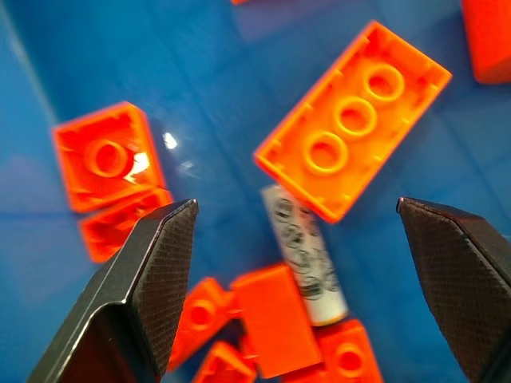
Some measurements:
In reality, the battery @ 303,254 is 15 millimetres wide.
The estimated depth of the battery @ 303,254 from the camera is 111 millimetres.
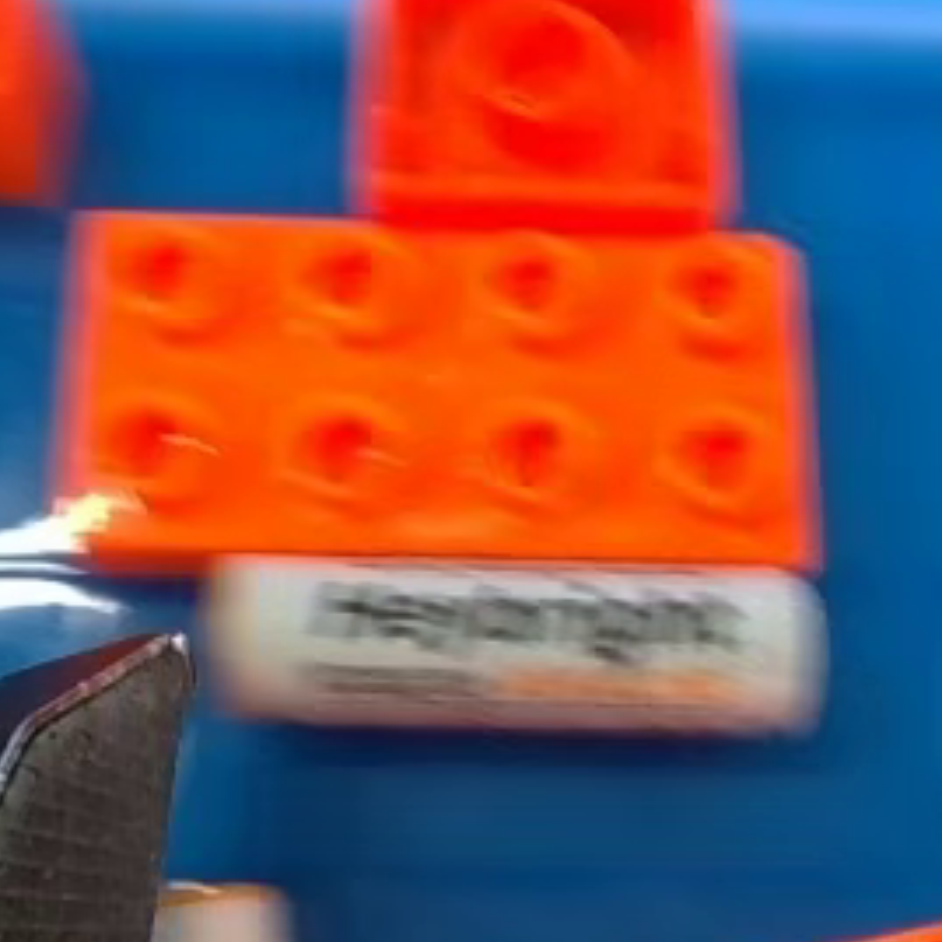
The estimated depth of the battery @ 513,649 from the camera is 119 millimetres.
